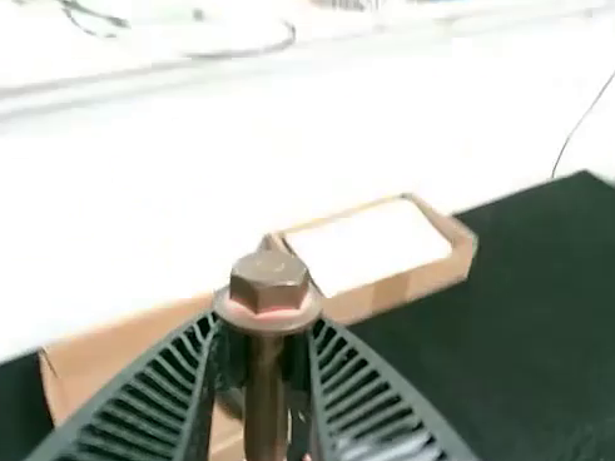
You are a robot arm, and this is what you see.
Point [529, 160] appears at a camera distance of 0.897 m.
Point [18, 87] lies at roughly 0.415 m from the camera.
Point [74, 24] lies at roughly 0.484 m from the camera.
Point [398, 417] sits 0.089 m from the camera.
From the lens, point [87, 198] is about 0.551 m away.
Of point [257, 409] and point [149, 139], nearest the camera position is point [257, 409].
Going straight from point [149, 139] to point [74, 24] covers 0.118 m.
As the crow flies, point [398, 417] to point [87, 198] is 0.518 m.
